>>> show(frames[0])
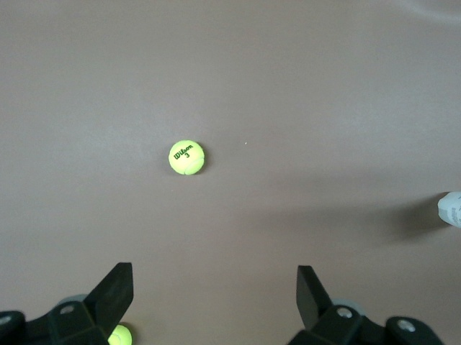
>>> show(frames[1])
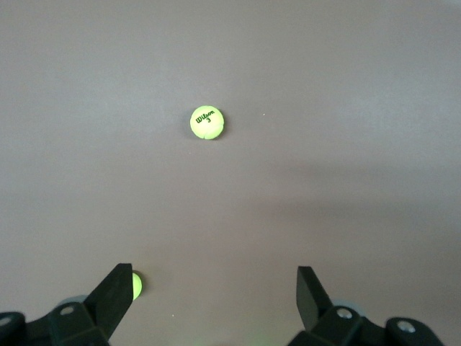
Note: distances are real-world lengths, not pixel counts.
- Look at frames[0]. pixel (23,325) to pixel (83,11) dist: 64.6 centimetres
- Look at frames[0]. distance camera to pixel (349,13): 56.6 centimetres
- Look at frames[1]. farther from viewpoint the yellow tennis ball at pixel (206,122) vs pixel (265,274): pixel (265,274)
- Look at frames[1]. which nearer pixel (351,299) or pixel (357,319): pixel (357,319)
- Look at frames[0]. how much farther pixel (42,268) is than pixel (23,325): 49.8 centimetres
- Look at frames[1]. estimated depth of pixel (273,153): 62.1 centimetres
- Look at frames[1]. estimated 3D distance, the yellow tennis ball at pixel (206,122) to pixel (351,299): 54.3 centimetres
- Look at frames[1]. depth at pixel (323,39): 58.3 centimetres
